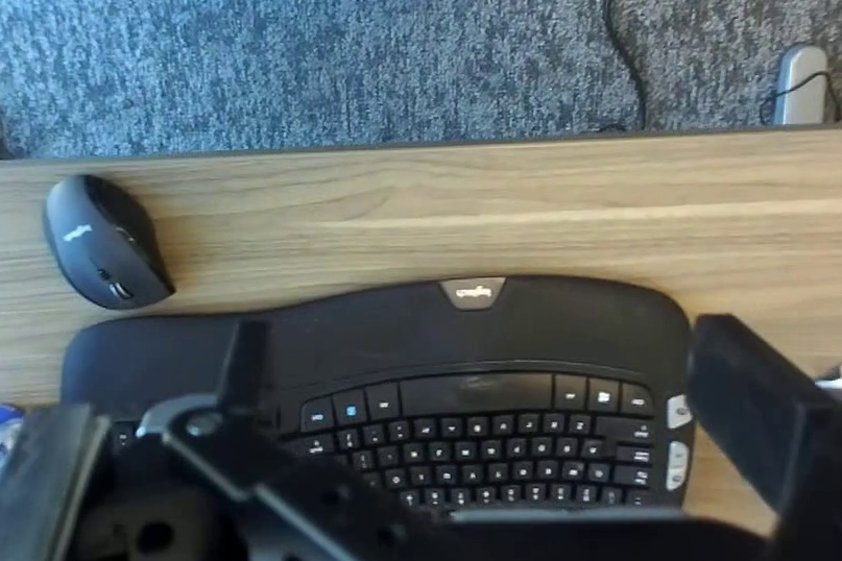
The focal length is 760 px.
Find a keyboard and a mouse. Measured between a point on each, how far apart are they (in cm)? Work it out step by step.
Keyboard: pixel (484, 389), depth ≈ 54.5 cm
Mouse: pixel (99, 225), depth ≈ 50.4 cm
Difference across the image ≈ 28.5 cm
Depth difference = 54.5 - 50.4 = 4.1 cm
Straight-line distance = sqrt(difference across the image^2 + depth difference^2) = sqrt(28.5^2 + 4.1^2) = 28.8 cm
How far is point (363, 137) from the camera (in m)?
1.270
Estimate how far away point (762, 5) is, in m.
1.195
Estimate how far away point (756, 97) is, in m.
1.241
